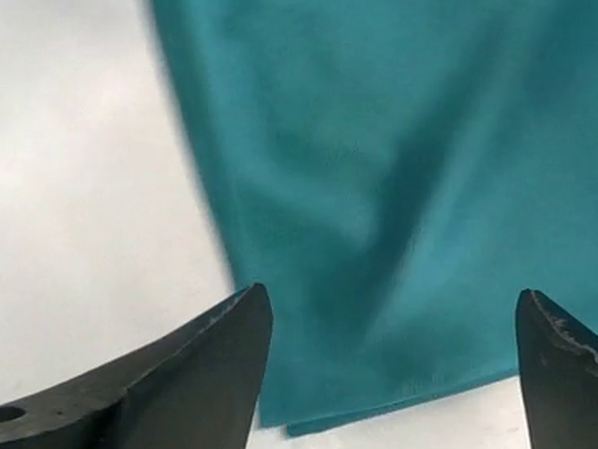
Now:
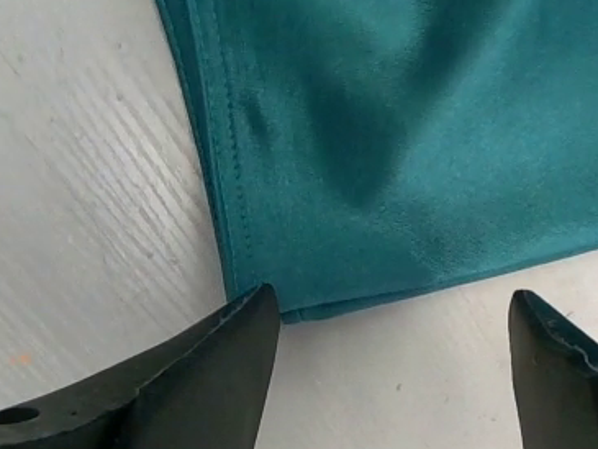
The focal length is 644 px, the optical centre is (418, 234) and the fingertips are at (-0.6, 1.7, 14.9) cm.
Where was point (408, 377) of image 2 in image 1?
out of view
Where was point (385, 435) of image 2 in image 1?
out of view
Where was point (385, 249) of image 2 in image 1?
[370, 374]
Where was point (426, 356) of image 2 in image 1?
out of view
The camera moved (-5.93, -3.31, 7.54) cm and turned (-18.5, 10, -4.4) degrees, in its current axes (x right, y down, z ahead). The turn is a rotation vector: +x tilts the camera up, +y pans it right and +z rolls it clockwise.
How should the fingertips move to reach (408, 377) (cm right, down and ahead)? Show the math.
In image 1: out of view, so can't triangulate
Estimated depth ≈ 20.0 cm
Right of the camera = (x - centre x) × depth / focal length = (408 - 418) × 20.0 / 644 = -0.3 cm
Down from the camera = (y - centre y) × depth / focal length = (377 - 234) × 20.0 / 644 = 4.4 cm
Offset = (right, down, depth) - fingertips = (-0.3, 4.4, 20.0) - (-0.6, 1.7, 14.9) = (0.3, 2.7, 5.1) cm
Between the fingers? no
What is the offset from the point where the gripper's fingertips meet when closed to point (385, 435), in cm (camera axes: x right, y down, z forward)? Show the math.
In image 1: out of view, so can't triangulate
Estimated depth ≈ 20.4 cm
Right of the camera = (x - centre x) × depth / focal length = (385 - 418) × 20.4 / 644 = -1.0 cm
Down from the camera = (y - centre y) × depth / focal length = (435 - 234) × 20.4 / 644 = 6.4 cm
Offset = (right, down, depth) - fingertips = (-1.0, 6.4, 20.4) - (-0.6, 1.7, 14.9) = (-0.4, 4.7, 5.5) cm
Between the fingers? no
